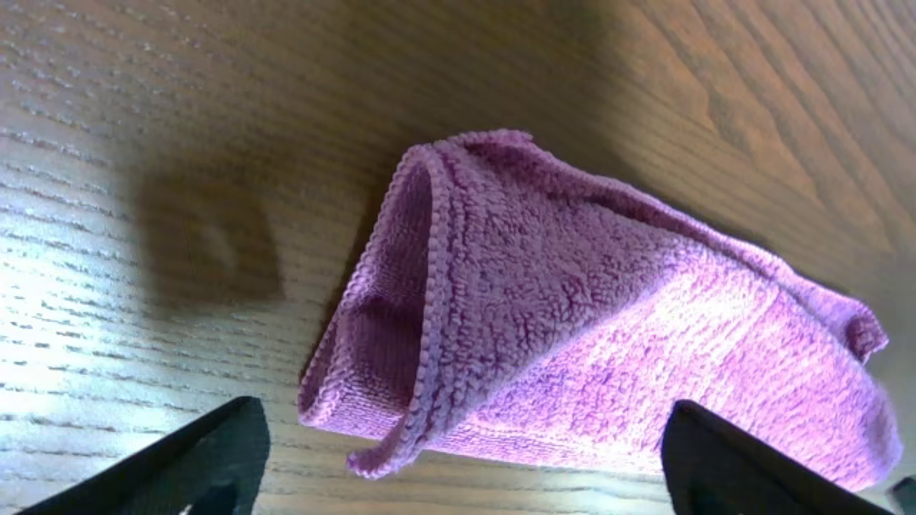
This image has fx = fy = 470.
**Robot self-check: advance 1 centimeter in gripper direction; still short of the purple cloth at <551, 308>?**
Yep.

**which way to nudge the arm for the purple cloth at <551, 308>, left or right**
right

